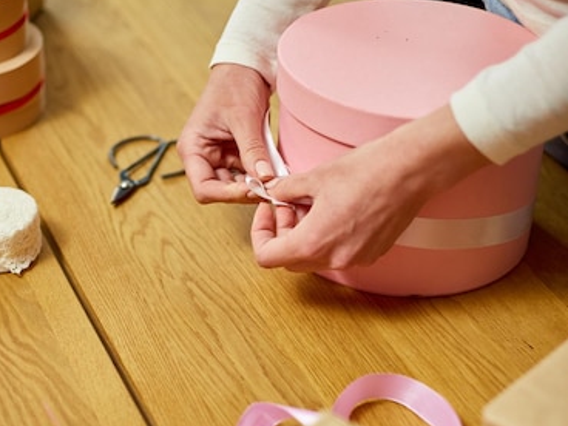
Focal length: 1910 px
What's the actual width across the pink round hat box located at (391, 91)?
Around 0.21 m.
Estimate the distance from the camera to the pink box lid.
Around 1.47 m.
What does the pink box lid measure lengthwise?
Around 0.20 m.
